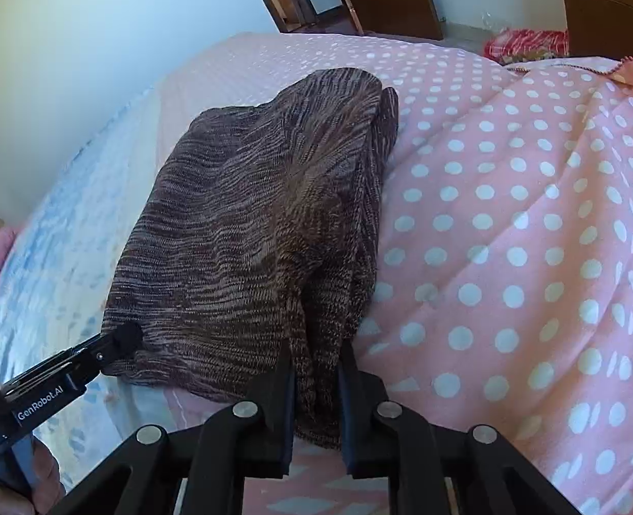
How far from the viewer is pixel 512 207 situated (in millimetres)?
136

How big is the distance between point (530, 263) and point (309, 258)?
0.098m

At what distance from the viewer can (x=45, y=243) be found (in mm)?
540

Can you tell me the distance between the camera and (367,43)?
1.259 ft

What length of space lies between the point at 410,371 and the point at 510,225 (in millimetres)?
84

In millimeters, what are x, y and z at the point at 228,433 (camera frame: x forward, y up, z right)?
(65, -42, -21)

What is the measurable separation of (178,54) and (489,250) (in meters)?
2.391

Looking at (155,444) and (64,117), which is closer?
(155,444)

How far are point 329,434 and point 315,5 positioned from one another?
176.46 inches

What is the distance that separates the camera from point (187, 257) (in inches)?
7.58

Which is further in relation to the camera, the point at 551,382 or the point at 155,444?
the point at 551,382

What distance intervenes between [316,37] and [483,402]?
25.37 inches

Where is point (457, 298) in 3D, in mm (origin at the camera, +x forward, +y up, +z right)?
(125, -17, 60)

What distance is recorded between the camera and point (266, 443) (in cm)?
6.7

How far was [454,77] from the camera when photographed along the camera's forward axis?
0.250m

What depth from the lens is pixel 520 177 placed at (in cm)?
14.2

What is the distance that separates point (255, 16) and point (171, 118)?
194.8cm

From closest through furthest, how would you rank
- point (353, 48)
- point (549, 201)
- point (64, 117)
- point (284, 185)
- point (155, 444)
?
1. point (155, 444)
2. point (549, 201)
3. point (284, 185)
4. point (353, 48)
5. point (64, 117)

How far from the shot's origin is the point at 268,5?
1.791 meters

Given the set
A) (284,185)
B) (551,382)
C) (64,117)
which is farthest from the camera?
(64,117)

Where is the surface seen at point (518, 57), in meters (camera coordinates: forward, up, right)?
(0.971, 0.893, 0.895)

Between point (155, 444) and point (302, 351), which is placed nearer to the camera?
point (155, 444)

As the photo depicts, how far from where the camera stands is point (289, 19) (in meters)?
3.118
